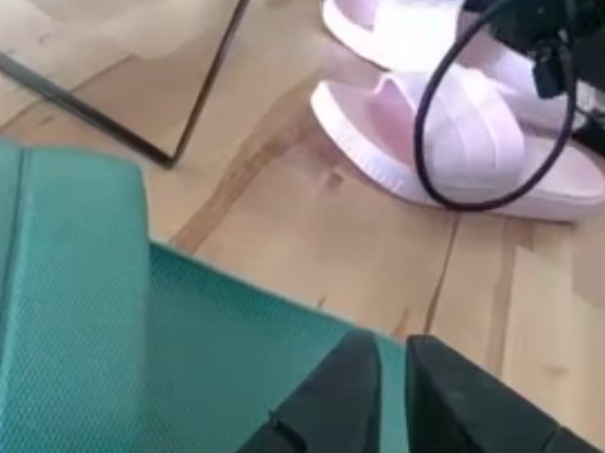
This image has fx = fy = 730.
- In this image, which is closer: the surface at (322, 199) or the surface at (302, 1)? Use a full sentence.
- Between the surface at (322, 199) and the surface at (302, 1), the one that comes first in depth is the surface at (322, 199).
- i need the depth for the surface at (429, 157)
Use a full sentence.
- The surface at (429, 157) sits 46.8 cm from the camera.
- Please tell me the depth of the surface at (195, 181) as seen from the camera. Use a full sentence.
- The z-distance from the camera to the surface at (195, 181) is 38.3 cm.
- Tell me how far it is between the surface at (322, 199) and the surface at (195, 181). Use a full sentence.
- Between the surface at (322, 199) and the surface at (195, 181), the distance is 8.3 cm.
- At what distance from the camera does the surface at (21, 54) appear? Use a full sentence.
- Along the camera's viewing axis, the surface at (21, 54) is 41.3 cm out.
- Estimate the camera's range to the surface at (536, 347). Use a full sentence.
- The surface at (536, 347) appears at a camera distance of 40.5 cm.
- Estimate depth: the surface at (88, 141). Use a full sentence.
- The surface at (88, 141) appears at a camera distance of 37.6 cm.
